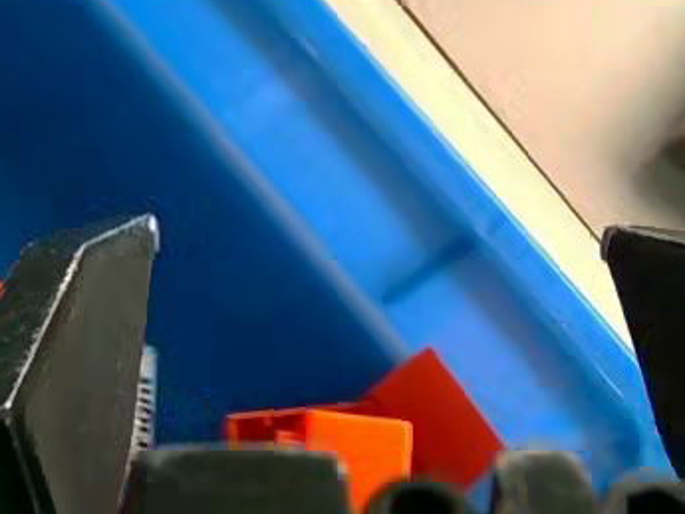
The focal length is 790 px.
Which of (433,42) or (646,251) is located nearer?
(646,251)

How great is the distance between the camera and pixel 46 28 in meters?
0.18

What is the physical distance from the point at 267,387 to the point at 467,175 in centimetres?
6.5

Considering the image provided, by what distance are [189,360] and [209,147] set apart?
0.166 ft

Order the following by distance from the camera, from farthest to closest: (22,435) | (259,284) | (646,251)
1. (259,284)
2. (646,251)
3. (22,435)

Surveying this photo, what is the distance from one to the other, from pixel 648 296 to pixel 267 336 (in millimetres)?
99

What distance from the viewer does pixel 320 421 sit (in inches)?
5.60

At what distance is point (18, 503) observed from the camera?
0.206 feet

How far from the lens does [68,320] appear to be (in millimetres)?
70

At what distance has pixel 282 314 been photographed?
0.18 meters

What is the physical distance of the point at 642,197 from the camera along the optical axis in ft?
0.68

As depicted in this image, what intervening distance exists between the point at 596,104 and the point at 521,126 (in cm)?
2.5

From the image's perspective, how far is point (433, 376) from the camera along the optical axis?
0.17 meters

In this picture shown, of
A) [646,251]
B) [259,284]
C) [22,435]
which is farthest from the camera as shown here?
[259,284]

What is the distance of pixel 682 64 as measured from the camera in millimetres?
224

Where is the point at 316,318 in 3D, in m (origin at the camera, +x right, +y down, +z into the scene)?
(-0.006, 0.014, 0.180)

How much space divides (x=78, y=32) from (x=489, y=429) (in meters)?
0.13

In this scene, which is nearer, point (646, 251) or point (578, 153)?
point (646, 251)

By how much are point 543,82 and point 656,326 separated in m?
0.13

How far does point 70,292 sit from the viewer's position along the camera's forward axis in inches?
2.84

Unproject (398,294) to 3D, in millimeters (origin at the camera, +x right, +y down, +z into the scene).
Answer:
(13, 8, 178)

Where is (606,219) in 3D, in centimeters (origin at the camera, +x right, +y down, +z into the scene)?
(6.9, -1.0, 20.3)

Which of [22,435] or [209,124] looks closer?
[22,435]
